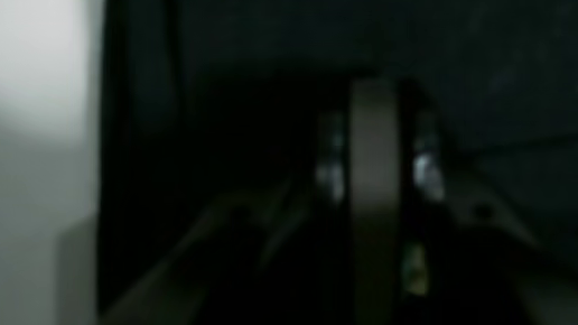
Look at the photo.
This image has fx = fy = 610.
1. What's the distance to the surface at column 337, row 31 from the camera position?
about 12.2 cm
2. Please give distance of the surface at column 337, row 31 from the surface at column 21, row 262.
about 8.1 cm
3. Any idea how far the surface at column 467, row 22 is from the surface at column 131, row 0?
about 7.0 cm
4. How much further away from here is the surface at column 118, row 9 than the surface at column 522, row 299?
about 6.3 cm
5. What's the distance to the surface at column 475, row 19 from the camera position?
about 12.0 cm
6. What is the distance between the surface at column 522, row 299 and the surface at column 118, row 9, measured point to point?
about 10.0 cm
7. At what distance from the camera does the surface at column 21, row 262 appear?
about 13.6 cm
